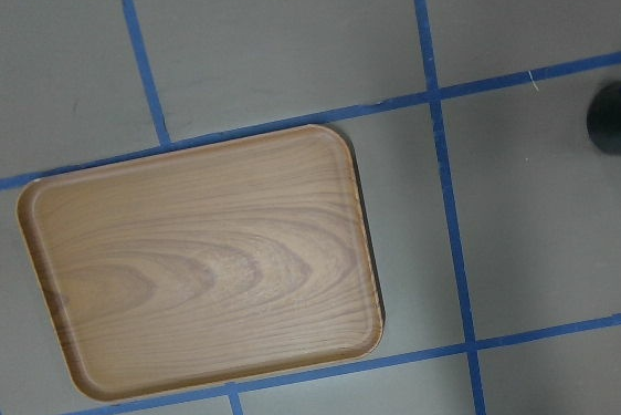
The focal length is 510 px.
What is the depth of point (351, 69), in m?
0.44
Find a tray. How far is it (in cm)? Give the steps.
Position in the image: (212, 263)
Opposite edges: (44, 297), (365, 235)
Size in the image = √((365 − 44)² + (297 − 235)²) = 327 px
Actual size ≈ 31.1 cm
Distance from the camera = focal length × actual size / size in the image = 510 × 31.1 / 327 = 48.5 cm
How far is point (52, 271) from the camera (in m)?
0.48
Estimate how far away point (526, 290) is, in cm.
48.8
